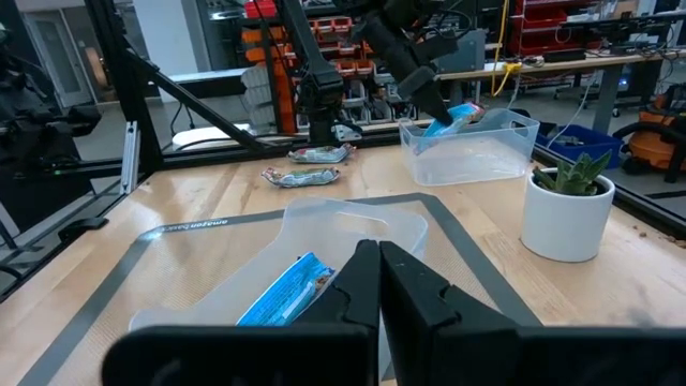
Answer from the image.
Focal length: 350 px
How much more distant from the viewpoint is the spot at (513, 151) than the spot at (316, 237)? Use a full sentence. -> The distance from the camera to the spot at (513, 151) minus the distance to the spot at (316, 237) comes out to 19 cm.
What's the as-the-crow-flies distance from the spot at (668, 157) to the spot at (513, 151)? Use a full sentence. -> In the real scene, the spot at (668, 157) and the spot at (513, 151) are separated by 289 cm, point to point.
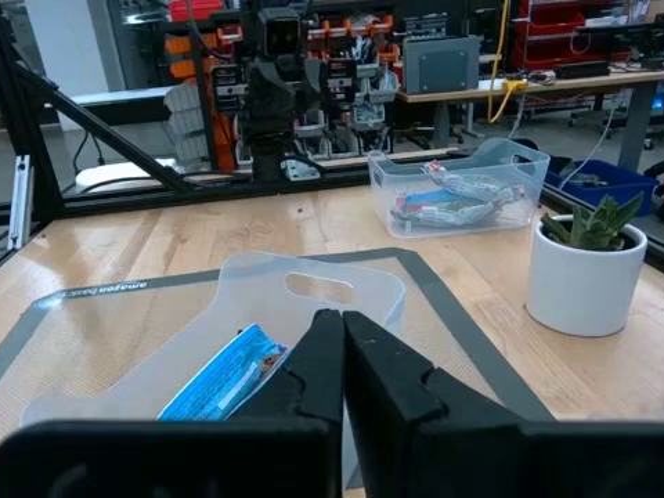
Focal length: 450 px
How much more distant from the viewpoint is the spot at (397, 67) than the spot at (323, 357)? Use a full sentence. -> The distance from the camera to the spot at (397, 67) minus the distance to the spot at (323, 357) comes out to 248 cm.
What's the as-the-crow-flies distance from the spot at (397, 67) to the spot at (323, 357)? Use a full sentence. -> In the real scene, the spot at (397, 67) and the spot at (323, 357) are separated by 271 cm, point to point.
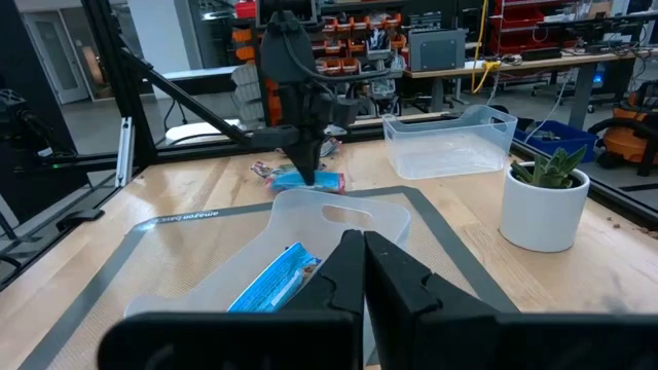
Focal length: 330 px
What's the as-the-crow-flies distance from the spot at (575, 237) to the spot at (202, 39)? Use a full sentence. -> In the real scene, the spot at (575, 237) and the spot at (202, 39) are separated by 538 cm, point to point.
